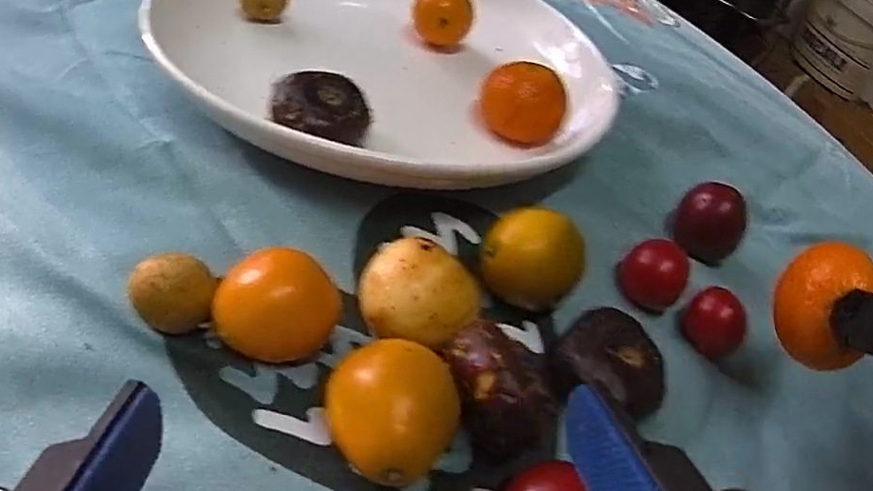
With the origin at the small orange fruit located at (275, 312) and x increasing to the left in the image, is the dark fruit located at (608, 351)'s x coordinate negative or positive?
negative
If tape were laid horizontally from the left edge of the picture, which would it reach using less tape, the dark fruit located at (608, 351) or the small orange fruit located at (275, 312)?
the small orange fruit
